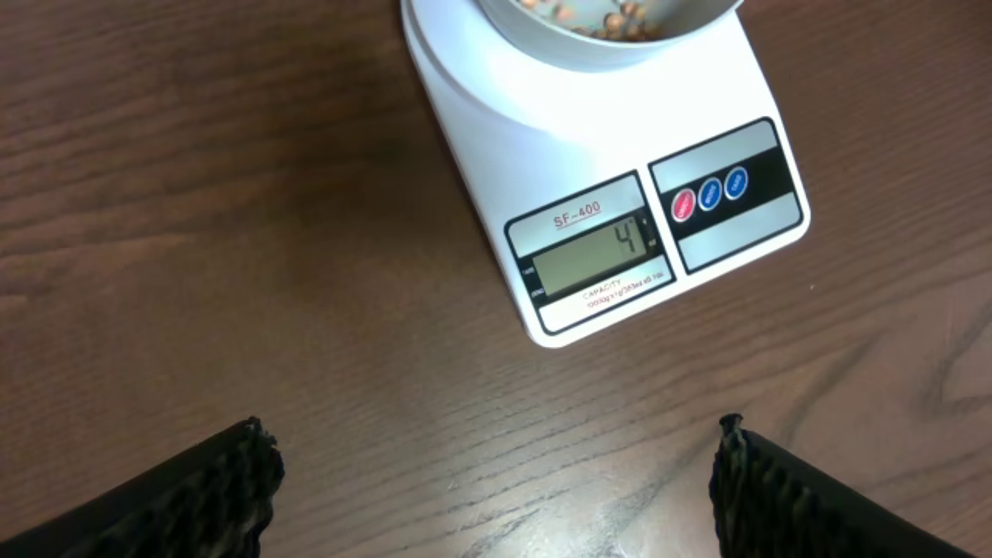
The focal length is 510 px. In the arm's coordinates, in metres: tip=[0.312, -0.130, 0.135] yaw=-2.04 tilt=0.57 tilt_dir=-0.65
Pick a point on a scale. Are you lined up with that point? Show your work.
Scale: at (628, 163)
Spot straight below the gripper: (461, 382)
Offset right in the image ≈ 0.072 m
Offset up in the image ≈ 0.101 m
Image right, in the arm's axes = (cos(yaw), sin(yaw)) = (cos(-2.04), sin(-2.04)) = (-0.452, -0.892)
Image up, in the arm's axes = (-sin(yaw), cos(yaw)) = (0.892, -0.452)
Move = offset right · image right + offset up · image up = 0.072 · (-0.452, -0.892) + 0.101 · (0.892, -0.452) = (0.058, -0.110) m
Goal = tip + move = (0.312, -0.130) + (0.058, -0.110) = (0.370, -0.240) m
Length of the move = √(0.058² + (-0.110)²) = 0.124 m
Lined up (within 0.02 m)? 0.124 ≥ 0.02, so no
